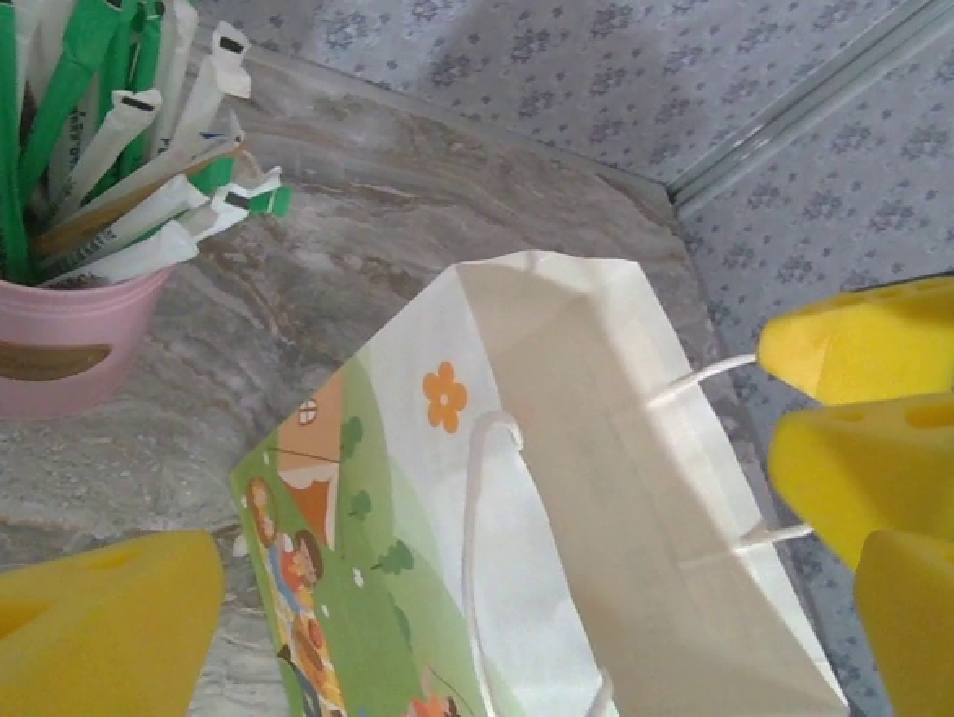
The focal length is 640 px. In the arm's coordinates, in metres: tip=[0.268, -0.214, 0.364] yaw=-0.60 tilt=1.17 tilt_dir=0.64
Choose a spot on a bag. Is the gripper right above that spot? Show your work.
Bag: pixel (505, 512)
Spot straight below the gripper: (122, 706)
Gap right in the picture ≈ 0.058 m
Gap up in the picture ≈ 0.046 m
Picture right, in the arm's axes = (cos(yaw), sin(yaw)) = (cos(-0.60), sin(-0.60)) = (0.825, -0.565)
Picture up, in the arm's axes = (-sin(yaw), cos(yaw)) = (0.565, 0.825)
Move = gap right × picture right + gap up × picture up = 0.058 × (0.825, -0.565) + 0.046 × (0.565, 0.825) = (0.074, 0.005) m
Goal = tip + move = (0.268, -0.214) + (0.074, 0.005) = (0.342, -0.209) m
Distance to move = √(0.074² + 0.005²) = 0.074 m
Lined up (within 0.02 m)? 0.074 ≥ 0.02, so no
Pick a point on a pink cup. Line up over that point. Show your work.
Pink cup: pixel (70, 343)
Spot straight below the gripper: (122, 706)
Gap right in the picture ≈ -0.083 m
Gap up in the picture ≈ 0.131 m
Picture right, in the arm's axes = (cos(yaw), sin(yaw)) = (cos(-0.60), sin(-0.60)) = (0.825, -0.565)
Picture up, in the arm's axes = (-sin(yaw), cos(yaw)) = (0.565, 0.825)
Move = gap right × picture right + gap up × picture up = -0.083 × (0.825, -0.565) + 0.131 × (0.565, 0.825) = (0.006, 0.155) m
Goal = tip + move = (0.268, -0.214) + (0.006, 0.155) = (0.274, -0.059) m
Distance to move = √(0.006² + 0.155²) = 0.155 m
Already lined up (within 0.02 m)? 0.155 ≥ 0.02, so no
